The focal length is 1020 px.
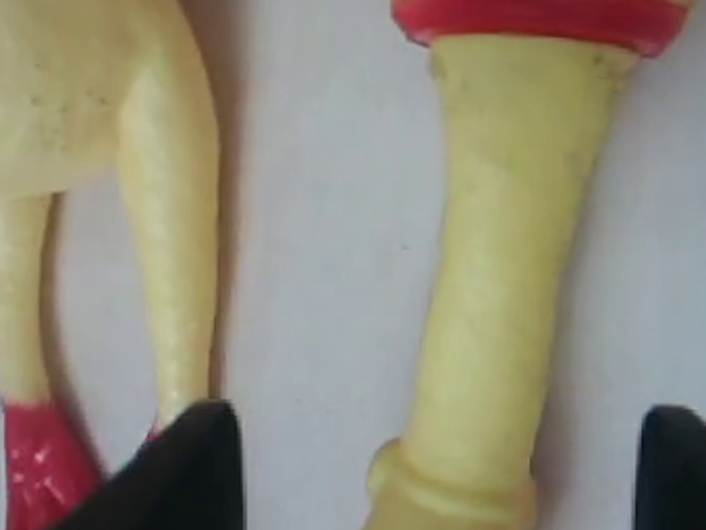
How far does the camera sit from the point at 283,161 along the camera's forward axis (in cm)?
25.5

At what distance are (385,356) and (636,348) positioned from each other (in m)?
0.060

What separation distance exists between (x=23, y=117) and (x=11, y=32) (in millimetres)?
18

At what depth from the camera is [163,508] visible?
0.094 m

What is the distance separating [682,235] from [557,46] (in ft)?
0.191

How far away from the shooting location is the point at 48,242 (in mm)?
292

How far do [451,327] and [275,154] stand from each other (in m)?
0.084

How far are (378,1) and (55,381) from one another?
0.140 metres

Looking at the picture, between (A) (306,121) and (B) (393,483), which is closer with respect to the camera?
(B) (393,483)

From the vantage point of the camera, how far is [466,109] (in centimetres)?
18.3

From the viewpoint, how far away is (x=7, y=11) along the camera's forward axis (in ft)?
0.693

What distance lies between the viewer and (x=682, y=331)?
8.26 inches

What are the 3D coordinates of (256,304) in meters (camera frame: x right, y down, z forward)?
(-0.024, 0.010, 0.260)

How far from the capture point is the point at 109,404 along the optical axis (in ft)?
0.934

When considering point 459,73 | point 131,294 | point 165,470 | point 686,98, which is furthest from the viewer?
point 131,294

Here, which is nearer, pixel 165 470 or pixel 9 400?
pixel 165 470

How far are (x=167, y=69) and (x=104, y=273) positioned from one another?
0.072m

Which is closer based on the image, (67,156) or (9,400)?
(67,156)

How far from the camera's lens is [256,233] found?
0.260 m

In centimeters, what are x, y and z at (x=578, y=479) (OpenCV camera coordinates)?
(4.9, 4.6, 22.2)

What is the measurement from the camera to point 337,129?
0.811 feet

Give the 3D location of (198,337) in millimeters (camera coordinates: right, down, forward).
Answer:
(-38, 18, 256)

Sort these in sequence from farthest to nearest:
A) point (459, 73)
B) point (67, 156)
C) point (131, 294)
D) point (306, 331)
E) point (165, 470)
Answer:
1. point (131, 294)
2. point (306, 331)
3. point (67, 156)
4. point (459, 73)
5. point (165, 470)
